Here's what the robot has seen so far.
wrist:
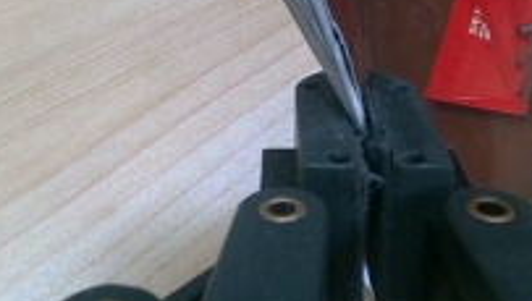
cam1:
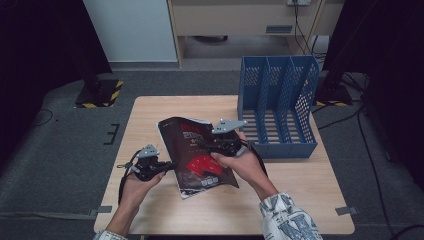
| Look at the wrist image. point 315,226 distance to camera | 2.8 inches. |
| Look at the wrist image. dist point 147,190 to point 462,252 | 5.0 inches. |
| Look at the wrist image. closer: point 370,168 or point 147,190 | Point 370,168. |
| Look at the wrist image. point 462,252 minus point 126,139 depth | -4.7 inches. |
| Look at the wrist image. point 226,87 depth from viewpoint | 8.0 inches. |
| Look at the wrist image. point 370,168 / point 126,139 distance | 4.6 inches. |
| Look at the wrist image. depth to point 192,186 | 7.2 inches. |
